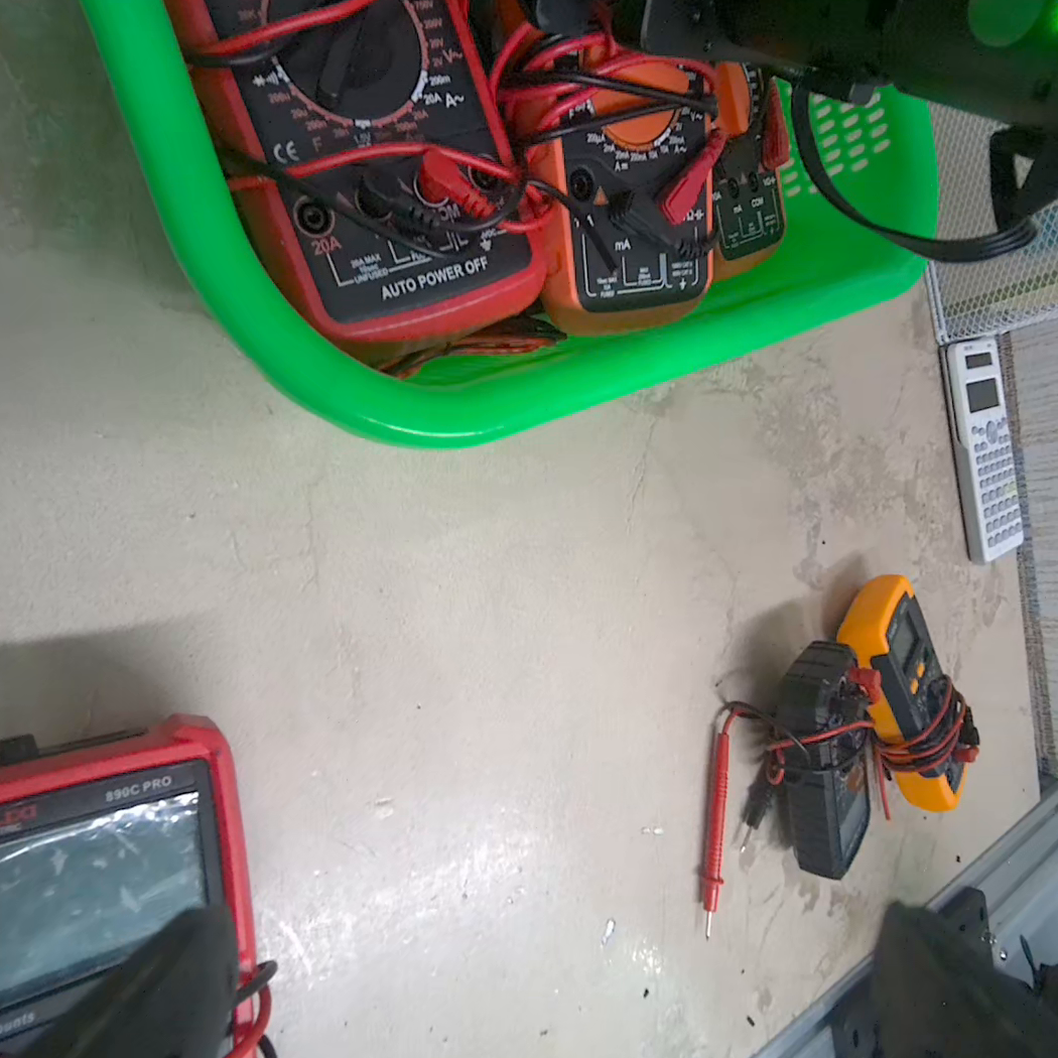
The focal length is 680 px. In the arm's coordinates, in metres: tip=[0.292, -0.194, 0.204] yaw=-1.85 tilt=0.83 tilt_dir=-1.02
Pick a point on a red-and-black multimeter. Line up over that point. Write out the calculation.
Red-and-black multimeter: at (42, 854)
Going straight down, the gripper lands at: (255, 754)
Offset right in the image ≈ -0.059 m
Offset up in the image ≈ -0.012 m
Image right, in the arm's axes = (cos(yaw), sin(yaw)) = (cos(-1.85), sin(-1.85)) = (-0.276, -0.961)
Image up, in the arm's axes = (-sin(yaw), cos(yaw)) = (0.961, -0.276)
Move = offset right × image right + offset up × image up = -0.059 × (-0.276, -0.961) + (-0.012) × (0.961, -0.276) = (0.005, 0.060) m
New position = tip + move = (0.292, -0.194) + (0.005, 0.060) = (0.297, -0.134) m
Distance to move = √(0.005² + 0.060²) = 0.060 m
Already lined up (within 0.02 m)? 0.060 ≥ 0.02, so no
